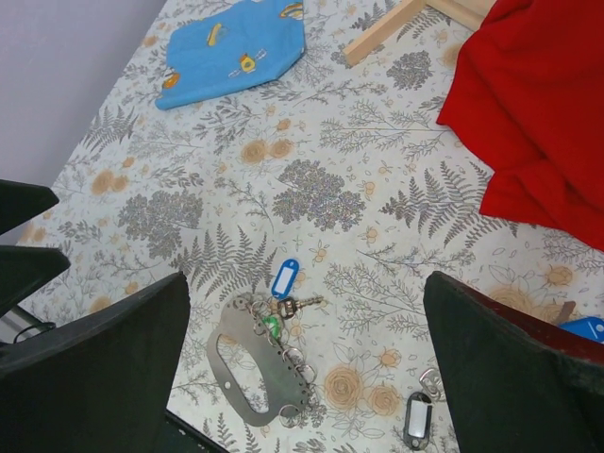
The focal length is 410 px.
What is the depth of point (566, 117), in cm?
36.0
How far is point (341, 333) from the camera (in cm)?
42.5
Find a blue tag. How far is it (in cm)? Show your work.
Pixel: (288, 271)
Opposite edges: (277, 298), (293, 259)
Span in pixels = sqrt((293 - 277)^2 + (298 - 259)^2) = 42 px
Real span ≈ 4.9 cm
Distance from the camera = focal length * real span / span in pixels = 410 * 4.9 / 42 = 47.8 cm
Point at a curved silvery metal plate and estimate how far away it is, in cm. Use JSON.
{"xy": [288, 391], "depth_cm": 42.0}
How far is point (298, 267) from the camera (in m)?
0.471
